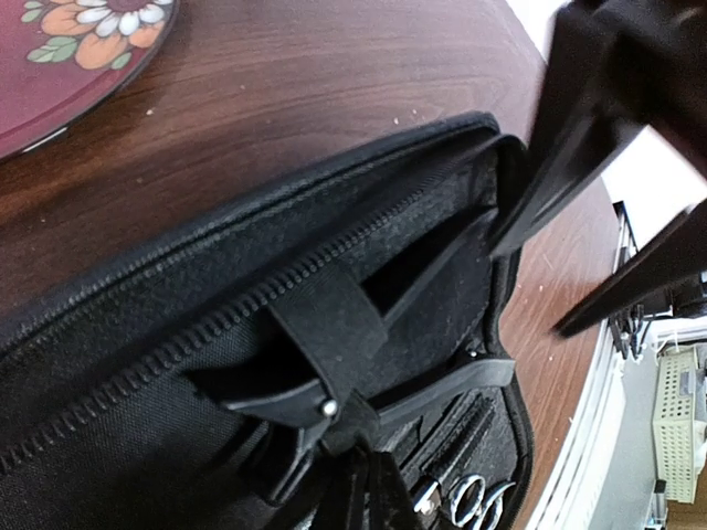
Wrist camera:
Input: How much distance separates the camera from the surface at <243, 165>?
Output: It's about 13.3 cm away.
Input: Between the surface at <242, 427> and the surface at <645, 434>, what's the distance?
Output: It comes to 66.4 cm.
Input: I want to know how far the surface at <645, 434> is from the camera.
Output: Roughly 45.2 cm.
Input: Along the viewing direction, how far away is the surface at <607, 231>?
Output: Roughly 45.0 cm.
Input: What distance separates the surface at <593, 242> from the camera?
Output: I'd say 39.1 cm.
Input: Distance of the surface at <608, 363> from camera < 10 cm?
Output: No.
